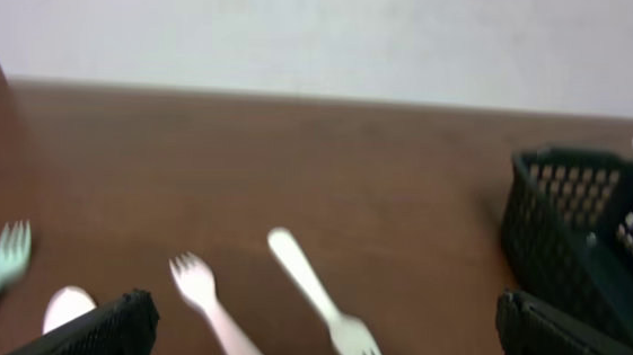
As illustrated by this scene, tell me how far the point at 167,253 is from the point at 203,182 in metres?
0.11

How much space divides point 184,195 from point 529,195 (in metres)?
0.32

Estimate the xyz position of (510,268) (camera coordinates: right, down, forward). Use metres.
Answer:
(0.173, 0.081, 0.320)

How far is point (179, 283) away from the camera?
0.947 ft

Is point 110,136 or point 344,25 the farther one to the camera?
point 344,25

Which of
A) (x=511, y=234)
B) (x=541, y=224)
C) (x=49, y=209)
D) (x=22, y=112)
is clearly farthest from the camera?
(x=22, y=112)

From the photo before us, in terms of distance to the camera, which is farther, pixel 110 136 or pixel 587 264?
pixel 110 136

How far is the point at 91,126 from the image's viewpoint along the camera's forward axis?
0.50 m

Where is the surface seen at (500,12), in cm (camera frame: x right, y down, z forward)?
(26.1, -23.4, 51.2)

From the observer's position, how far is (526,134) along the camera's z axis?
53.9cm

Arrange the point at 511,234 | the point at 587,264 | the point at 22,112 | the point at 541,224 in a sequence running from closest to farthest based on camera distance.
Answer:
the point at 587,264 → the point at 541,224 → the point at 511,234 → the point at 22,112

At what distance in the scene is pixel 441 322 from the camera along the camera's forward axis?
273 mm

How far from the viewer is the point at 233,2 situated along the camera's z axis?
0.52 metres

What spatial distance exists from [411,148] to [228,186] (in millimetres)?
245

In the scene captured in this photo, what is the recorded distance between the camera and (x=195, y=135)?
490mm

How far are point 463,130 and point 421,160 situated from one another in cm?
12.6

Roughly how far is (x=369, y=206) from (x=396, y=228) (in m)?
0.04

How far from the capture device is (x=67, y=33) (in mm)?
564

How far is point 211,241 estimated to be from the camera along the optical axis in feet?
1.09

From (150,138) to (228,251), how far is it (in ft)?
0.79

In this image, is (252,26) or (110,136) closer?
(110,136)

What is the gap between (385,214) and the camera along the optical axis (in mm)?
374

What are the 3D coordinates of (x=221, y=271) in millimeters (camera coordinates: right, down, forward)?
(-79, 78, 306)
